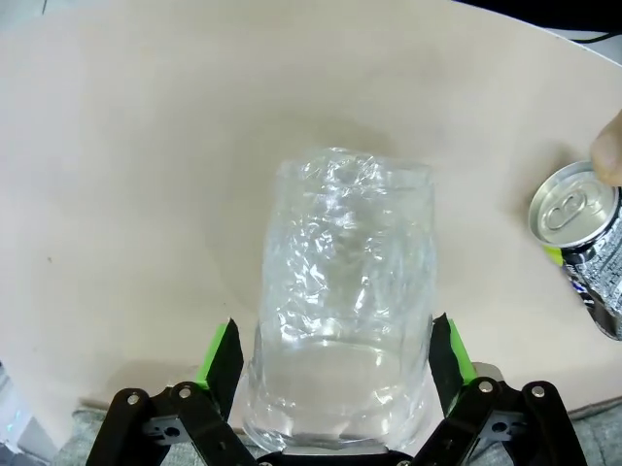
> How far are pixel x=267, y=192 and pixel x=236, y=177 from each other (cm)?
1.6 cm
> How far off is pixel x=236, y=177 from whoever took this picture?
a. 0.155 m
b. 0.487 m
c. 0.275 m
a
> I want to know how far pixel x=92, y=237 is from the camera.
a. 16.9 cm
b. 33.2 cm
a
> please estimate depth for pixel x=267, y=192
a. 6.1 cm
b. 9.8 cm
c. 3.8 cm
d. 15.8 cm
d
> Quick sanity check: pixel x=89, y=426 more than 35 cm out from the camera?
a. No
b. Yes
a
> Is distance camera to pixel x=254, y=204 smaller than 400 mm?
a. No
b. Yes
b
